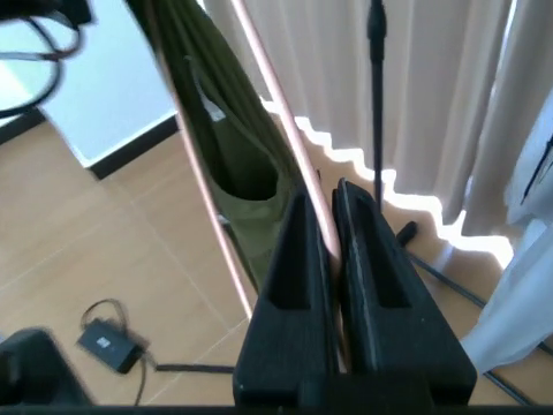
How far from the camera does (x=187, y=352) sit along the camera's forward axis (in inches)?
47.44

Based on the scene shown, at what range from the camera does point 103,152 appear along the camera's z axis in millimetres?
1940

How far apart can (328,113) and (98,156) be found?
1.24 metres

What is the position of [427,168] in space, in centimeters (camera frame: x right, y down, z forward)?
(47.5, -12.2, 114.5)

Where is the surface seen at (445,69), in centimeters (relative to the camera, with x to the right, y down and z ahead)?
(39.3, -32.1, 84.4)

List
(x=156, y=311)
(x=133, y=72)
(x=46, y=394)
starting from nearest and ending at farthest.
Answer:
(x=46, y=394) → (x=156, y=311) → (x=133, y=72)

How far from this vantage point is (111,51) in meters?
1.76

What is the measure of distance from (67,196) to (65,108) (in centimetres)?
40.4

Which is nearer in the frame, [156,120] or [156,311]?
[156,311]

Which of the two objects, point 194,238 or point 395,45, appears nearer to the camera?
point 395,45

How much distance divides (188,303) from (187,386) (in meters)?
0.28

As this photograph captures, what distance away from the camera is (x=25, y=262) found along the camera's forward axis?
5.382 feet

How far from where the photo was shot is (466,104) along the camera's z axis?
0.87 metres

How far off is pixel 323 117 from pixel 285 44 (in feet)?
0.96

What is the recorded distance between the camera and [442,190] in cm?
116.5

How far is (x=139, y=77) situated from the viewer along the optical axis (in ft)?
6.28

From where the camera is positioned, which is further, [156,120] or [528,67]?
[156,120]

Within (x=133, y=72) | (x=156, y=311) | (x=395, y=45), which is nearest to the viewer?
(x=395, y=45)

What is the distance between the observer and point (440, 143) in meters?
1.03

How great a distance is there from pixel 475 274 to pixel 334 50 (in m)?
0.78

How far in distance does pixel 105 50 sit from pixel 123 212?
0.75m

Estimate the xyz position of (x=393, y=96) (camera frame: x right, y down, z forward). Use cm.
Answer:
(32.7, -31.1, 102.6)

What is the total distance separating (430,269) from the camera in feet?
3.69
